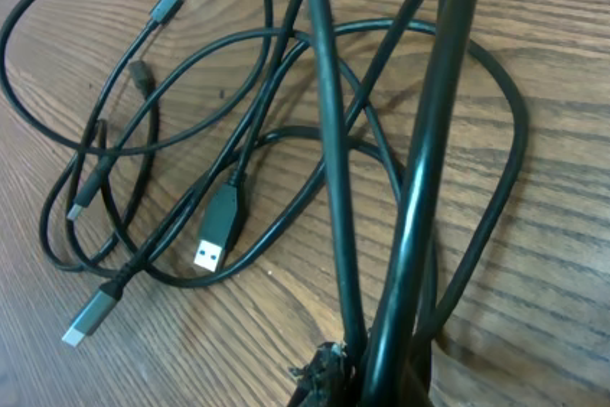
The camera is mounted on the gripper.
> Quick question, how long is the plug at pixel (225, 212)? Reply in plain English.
It comes to about 4.4 cm.
